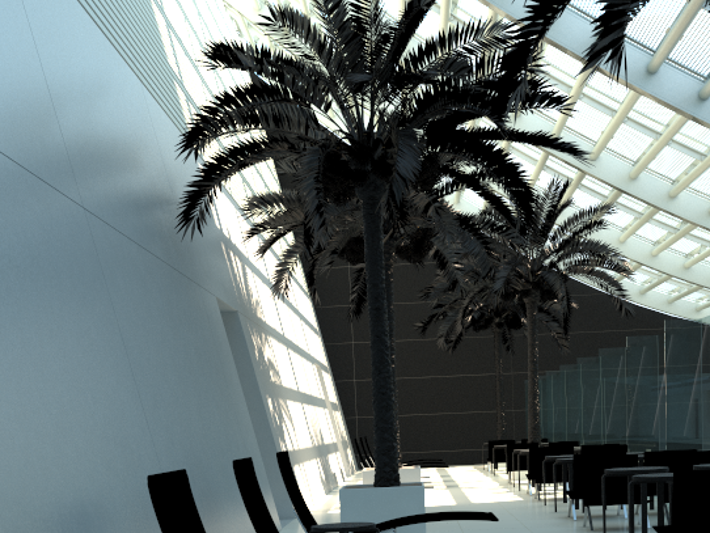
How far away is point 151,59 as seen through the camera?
16777mm

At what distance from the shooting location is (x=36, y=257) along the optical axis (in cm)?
794

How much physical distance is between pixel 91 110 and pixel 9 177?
3572 millimetres

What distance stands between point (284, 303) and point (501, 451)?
7642mm

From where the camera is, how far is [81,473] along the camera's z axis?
7.28m

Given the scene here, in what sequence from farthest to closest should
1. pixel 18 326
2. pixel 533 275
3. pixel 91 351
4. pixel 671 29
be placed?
pixel 533 275 > pixel 671 29 > pixel 91 351 > pixel 18 326

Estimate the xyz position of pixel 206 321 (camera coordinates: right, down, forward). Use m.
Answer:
(-1.83, 0.68, 14.49)

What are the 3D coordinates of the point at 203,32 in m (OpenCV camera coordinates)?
(-3.19, -4.78, 26.67)

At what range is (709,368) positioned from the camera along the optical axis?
15500mm

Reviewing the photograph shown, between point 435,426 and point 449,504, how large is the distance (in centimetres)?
1927

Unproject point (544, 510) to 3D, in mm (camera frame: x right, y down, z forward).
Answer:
(2843, 3566, 16831)

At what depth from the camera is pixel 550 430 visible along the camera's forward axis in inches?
1175

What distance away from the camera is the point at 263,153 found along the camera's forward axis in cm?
1471

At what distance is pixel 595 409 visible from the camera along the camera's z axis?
2429 centimetres

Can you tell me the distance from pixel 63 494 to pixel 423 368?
105 feet

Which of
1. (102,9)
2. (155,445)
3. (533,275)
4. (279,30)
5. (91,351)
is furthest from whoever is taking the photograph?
(533,275)

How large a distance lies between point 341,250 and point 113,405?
11499mm

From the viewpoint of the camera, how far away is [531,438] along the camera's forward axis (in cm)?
2667

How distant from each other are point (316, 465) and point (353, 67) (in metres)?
11.4

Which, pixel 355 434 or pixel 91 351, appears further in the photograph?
pixel 355 434

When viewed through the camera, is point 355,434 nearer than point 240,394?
No

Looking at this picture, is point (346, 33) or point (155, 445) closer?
point (155, 445)

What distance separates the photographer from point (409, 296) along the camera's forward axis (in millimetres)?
38758
